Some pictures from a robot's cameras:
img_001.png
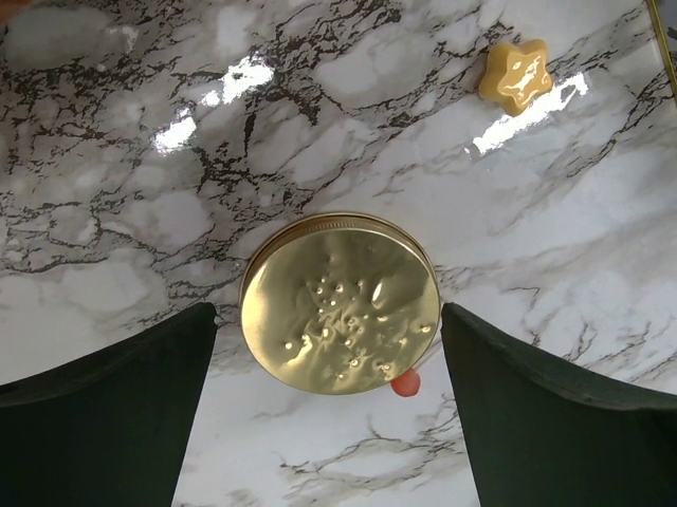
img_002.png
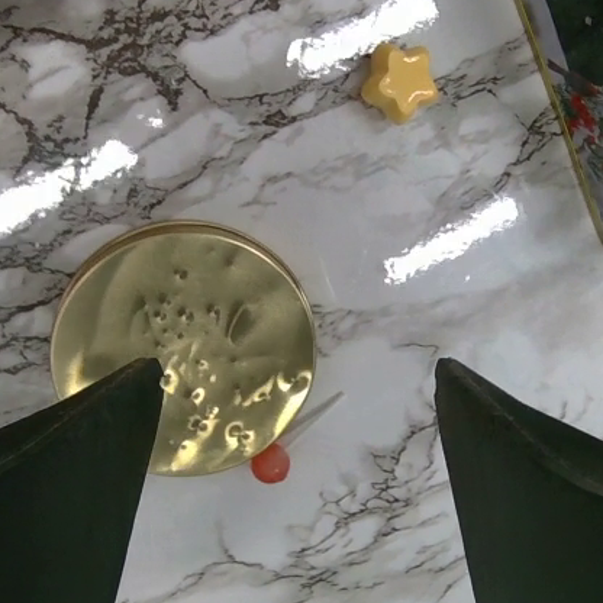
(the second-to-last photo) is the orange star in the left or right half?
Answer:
right
